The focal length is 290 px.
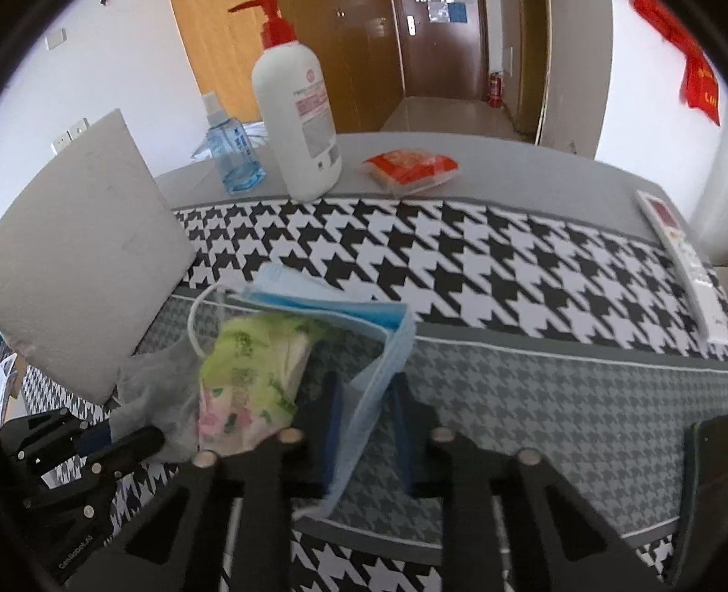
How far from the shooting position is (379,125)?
7.202ft

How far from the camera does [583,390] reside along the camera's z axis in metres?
0.12

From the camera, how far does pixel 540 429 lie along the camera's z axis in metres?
0.11

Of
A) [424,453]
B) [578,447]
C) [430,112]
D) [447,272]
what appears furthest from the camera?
[430,112]

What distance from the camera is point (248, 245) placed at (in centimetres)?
23.0

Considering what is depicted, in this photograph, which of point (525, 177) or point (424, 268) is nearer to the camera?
point (424, 268)

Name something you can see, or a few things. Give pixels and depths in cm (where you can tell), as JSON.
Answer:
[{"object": "table", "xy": [505, 166], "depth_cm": 25.4}, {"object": "folded light-blue surgical face mask", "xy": [365, 325], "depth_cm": 12.5}, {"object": "red snack packet", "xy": [409, 168], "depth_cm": 22.3}, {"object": "small blue spray bottle", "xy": [231, 146], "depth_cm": 25.6}, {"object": "white remote", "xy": [683, 265]}]

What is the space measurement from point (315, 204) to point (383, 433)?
0.20 metres

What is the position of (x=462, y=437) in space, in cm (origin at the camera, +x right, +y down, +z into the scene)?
(2.9, 4.1, 7.4)

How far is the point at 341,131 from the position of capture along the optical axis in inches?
60.05

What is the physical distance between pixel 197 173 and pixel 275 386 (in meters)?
0.43

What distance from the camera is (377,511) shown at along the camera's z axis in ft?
0.33

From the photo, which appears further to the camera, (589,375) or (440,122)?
(440,122)

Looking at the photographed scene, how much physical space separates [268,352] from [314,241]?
114 millimetres

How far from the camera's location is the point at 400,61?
2562 millimetres

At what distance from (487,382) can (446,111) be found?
316.1 centimetres

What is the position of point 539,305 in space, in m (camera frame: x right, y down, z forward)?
(0.108, 0.005, 0.152)

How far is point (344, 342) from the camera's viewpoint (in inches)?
6.17
